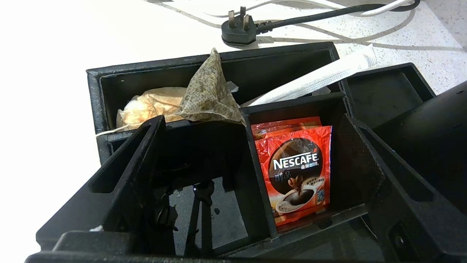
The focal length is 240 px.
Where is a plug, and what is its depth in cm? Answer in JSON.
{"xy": [239, 26], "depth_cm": 26.4}
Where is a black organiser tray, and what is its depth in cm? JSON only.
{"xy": [388, 90], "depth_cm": 28.7}
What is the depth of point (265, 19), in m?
0.302
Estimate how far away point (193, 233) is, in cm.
17.8
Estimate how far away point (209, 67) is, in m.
0.123
